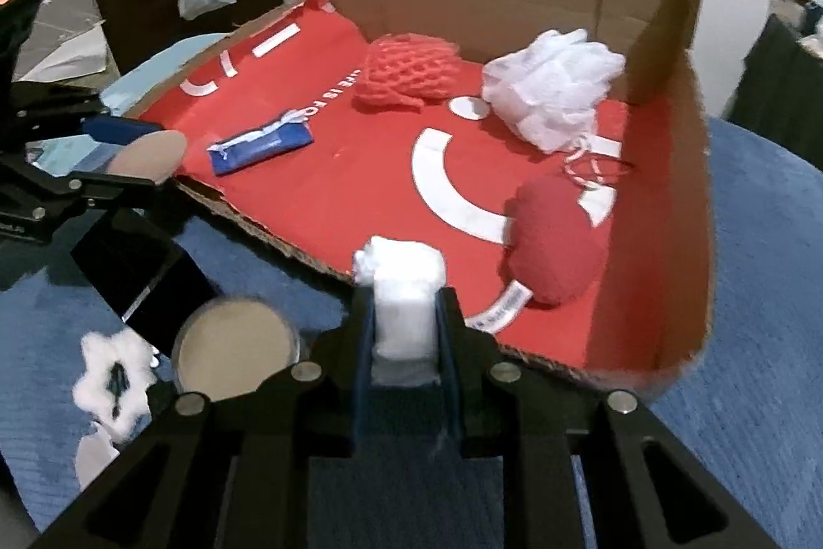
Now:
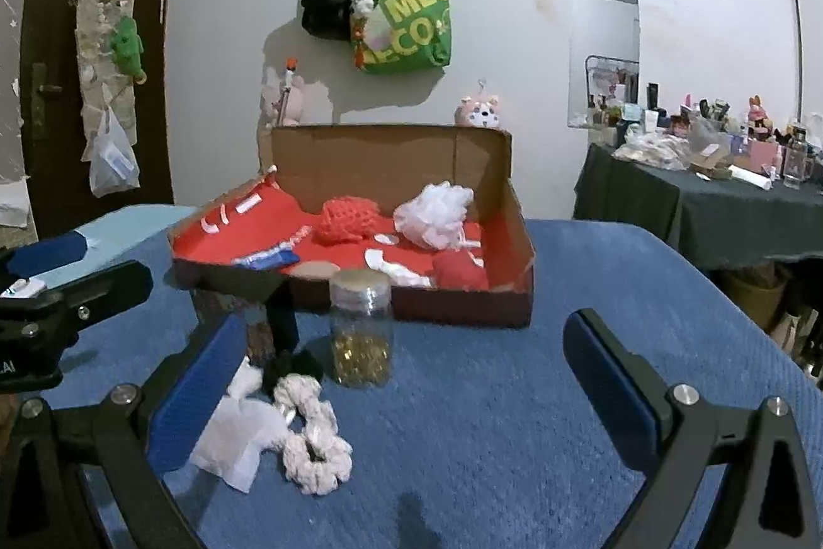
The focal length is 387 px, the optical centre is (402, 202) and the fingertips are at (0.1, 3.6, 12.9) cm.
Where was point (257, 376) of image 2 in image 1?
[144, 398]
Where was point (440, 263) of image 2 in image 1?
[528, 205]
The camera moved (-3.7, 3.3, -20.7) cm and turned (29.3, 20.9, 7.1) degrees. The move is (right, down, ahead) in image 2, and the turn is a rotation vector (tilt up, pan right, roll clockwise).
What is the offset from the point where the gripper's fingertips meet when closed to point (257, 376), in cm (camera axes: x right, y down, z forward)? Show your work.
Match in image 1: (144, 398)
Lens distortion: too large to triangulate
Estimated depth ≈ 23.5 cm
Right of the camera ≈ -10.0 cm
Down from the camera ≈ 12.1 cm
Offset = (right, down, depth) - fingertips = (-10.0, 12.1, 23.5) - (0.1, 3.6, 12.9) = (-10.1, 8.5, 10.6) cm
Is that point where the fingertips would close? no
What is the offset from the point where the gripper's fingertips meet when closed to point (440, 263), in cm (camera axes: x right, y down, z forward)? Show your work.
Match in image 1: (528, 205)
Lens distortion: small
With the camera's turn undone = (528, 205) rotated by (-29.3, -20.9, -7.1) degrees = (400, 410)
Disparity in y = 410 - 263 = 147 px
Pixels from centre = 410 - 202 = 208 px
Depth = (focal length × move down - pixels from centre × move ahead) / disparity = (387 × 3.3 - 208 × (-20.7)) / 147 = (1277.1 - (-4305.6)) / 147 = 5582.7 / 147 = 38.0 cm
Right of the camera = (x - centre x) × depth / focal length = (440 - 402) × 38.0 / 387 = 3.7 cm
Down from the camera = (y - centre y) × depth / focal length = (263 - 202) × 38.0 / 387 = 6.0 cm
Offset = (right, down, depth) - fingertips = (3.7, 6.0, 38.0) - (0.1, 3.6, 12.9) = (3.6, 2.4, 25.1) cm
Is that point where the fingertips would close? no
